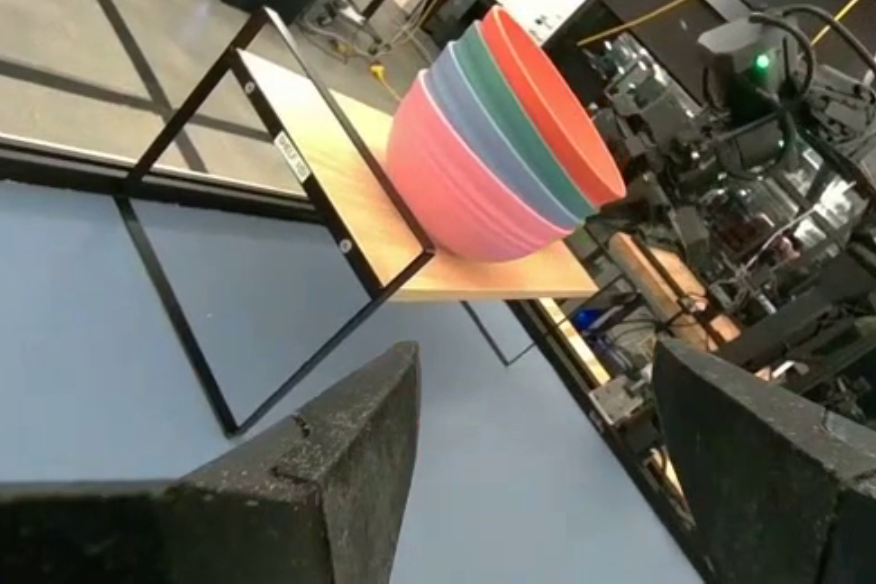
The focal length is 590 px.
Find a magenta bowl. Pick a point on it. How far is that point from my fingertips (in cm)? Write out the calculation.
Where the fingertips would meet: pixel (539, 367), depth ≈ 11.0 cm
Magenta bowl: pixel (482, 224), depth ≈ 35.7 cm
Ahead = object depth - fingertip depth = 35.7 - 11.0 = 24.7 cm
Right of the fingertips ≈ -1.2 cm
Down from the fingertips ≈ -4.4 cm
Distance = √(ahead² + right² + down²) = √(24.7² + (-1.2)² + (-4.4)²) = 25.1 cm
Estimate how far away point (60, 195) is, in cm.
38.7
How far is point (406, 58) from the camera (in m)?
3.497
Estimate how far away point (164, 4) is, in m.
2.065
